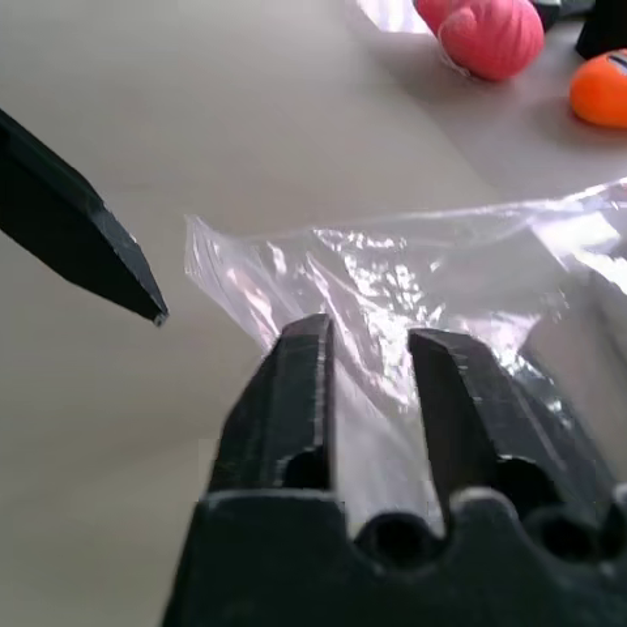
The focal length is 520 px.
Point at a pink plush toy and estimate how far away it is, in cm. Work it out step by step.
Pixel: (491, 38)
Edge pixels: (439, 40), (542, 40)
Size in pixels = 542 - 439 = 103 px
Actual size: about 7.6 cm
Distance from the camera = focal length * actual size / size in pixels = 520 * 7.6 / 103 = 38.4 cm
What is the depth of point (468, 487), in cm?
7.2
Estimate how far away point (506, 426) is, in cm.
7.0
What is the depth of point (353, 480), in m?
0.173
